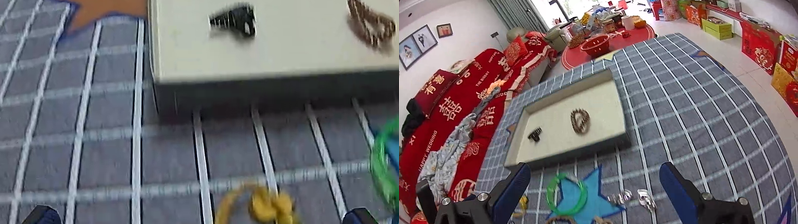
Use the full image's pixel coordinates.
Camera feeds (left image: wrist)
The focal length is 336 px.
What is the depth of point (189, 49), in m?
0.265
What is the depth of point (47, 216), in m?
0.094
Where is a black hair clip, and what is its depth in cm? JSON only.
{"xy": [235, 20], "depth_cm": 26.5}
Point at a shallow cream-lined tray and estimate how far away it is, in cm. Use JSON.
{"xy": [315, 81], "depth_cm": 20.6}
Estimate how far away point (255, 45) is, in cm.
26.6
